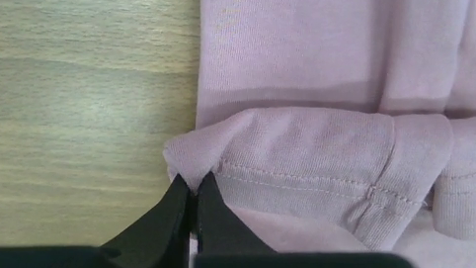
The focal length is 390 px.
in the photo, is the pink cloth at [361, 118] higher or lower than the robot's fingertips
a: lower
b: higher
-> b
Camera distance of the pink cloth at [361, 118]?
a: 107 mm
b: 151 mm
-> b
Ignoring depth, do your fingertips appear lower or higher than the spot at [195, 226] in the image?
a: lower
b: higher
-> b
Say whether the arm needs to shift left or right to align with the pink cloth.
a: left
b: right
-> b
